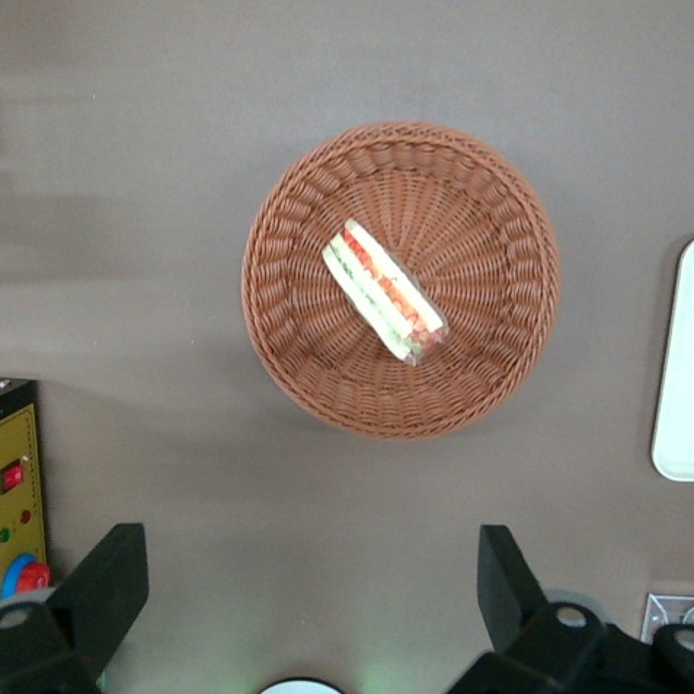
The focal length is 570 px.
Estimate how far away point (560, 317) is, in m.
0.579
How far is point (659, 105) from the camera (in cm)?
53.2
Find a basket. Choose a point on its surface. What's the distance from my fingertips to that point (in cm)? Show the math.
Where the fingertips would meet: at (317, 533), depth ≈ 16.3 cm
Basket: at (501, 373), depth ≈ 54.6 cm
Forward = object depth − fingertip depth = 54.6 − 16.3 = 38.3 cm
Right of the fingertips ≈ 15.0 cm
Down from the fingertips ≈ -3.2 cm
Straight-line distance = √(forward² + right² + down²) = √(38.3² + 15.0² + (-3.2)²) = 41.3 cm
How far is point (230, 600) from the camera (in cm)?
66.2
